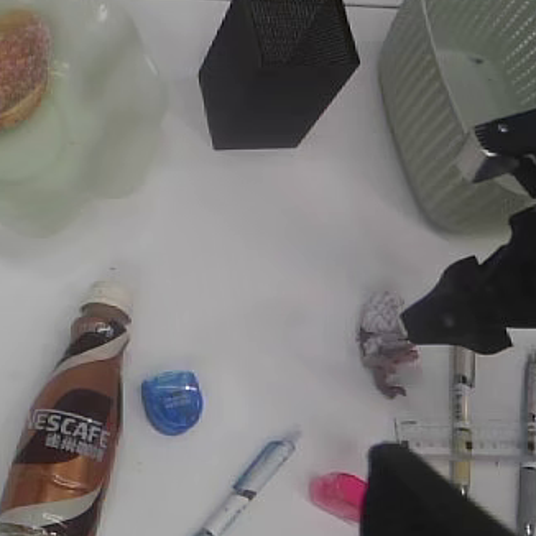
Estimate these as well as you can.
**If you guide a person sharing the camera's view toward the bottle located at [58, 477] by clock directions, with 12 straight ahead, is it closer to 9 o'clock or 3 o'clock?**
9 o'clock

**With x counting up from the image's left edge, would assigning the blue-grey pen located at [275, 452]'s x to the bottle located at [58, 477] by mistake give an x that is too large or too small?**
too large

**To place a caption next to the blue-grey pen located at [275, 452] outside the gap between the blue-grey pen located at [275, 452] and the gripper, should it sit to the left or right of the blue-grey pen located at [275, 452]?**
right

